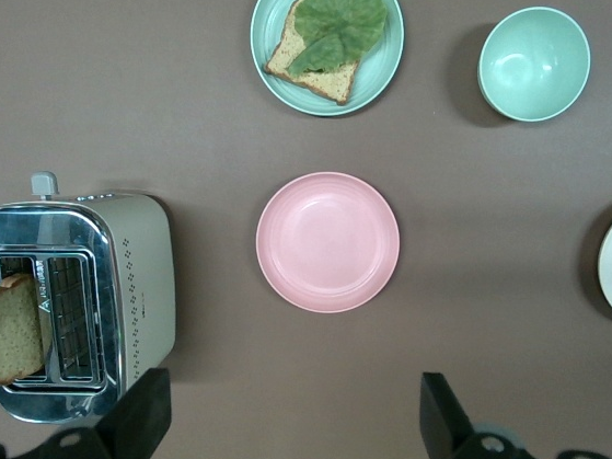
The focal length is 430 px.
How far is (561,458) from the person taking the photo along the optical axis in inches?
3.78

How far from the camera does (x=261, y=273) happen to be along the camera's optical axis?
24.26 inches

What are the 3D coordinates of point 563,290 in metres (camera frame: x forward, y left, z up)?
(0.589, -0.369, -0.088)

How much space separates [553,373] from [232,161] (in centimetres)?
55.8

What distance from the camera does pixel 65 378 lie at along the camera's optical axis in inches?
18.53

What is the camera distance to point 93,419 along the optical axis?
17.97 inches

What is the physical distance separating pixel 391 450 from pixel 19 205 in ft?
1.927

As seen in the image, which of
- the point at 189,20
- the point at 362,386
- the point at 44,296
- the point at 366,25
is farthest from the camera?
the point at 362,386

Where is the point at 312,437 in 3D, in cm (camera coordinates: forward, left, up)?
(64.0, -1.0, -31.7)

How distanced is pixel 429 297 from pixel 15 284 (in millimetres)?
501

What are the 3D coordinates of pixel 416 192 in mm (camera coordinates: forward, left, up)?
(587, -155, 52)

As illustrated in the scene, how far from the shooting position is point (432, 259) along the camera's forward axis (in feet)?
1.956

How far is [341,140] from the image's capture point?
23.11 inches

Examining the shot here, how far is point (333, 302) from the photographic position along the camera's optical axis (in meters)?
0.597

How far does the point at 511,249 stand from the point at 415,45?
31.1 cm

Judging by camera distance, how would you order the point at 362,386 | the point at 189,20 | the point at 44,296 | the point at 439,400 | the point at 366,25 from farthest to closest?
the point at 362,386, the point at 189,20, the point at 366,25, the point at 44,296, the point at 439,400

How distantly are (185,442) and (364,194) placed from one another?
46.6 centimetres

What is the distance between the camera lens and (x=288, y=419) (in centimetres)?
63.9

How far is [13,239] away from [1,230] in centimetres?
1.4

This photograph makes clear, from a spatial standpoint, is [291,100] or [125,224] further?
[291,100]

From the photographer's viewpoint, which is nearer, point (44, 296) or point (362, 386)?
point (44, 296)

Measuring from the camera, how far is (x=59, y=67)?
1.963 feet

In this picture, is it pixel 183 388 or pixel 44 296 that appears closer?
pixel 44 296
